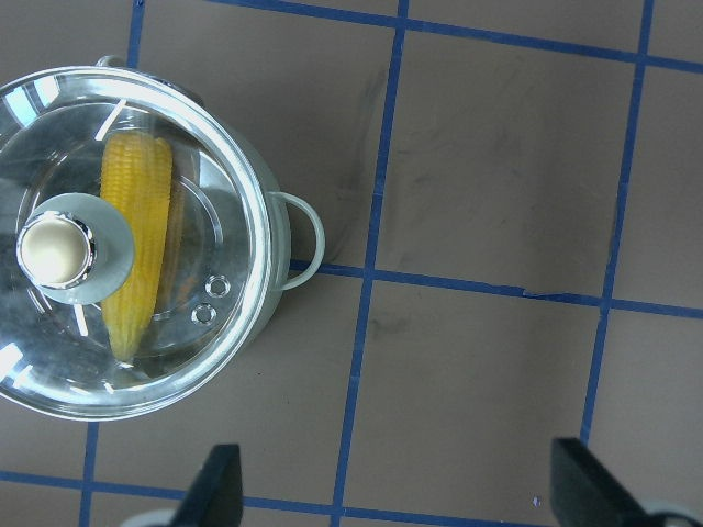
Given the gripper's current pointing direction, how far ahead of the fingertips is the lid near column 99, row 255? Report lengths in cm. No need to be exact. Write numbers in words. fourteen centimetres
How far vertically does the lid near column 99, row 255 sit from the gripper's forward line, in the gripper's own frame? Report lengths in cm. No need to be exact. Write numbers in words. up five centimetres
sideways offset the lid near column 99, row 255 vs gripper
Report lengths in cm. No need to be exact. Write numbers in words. left sixteen centimetres
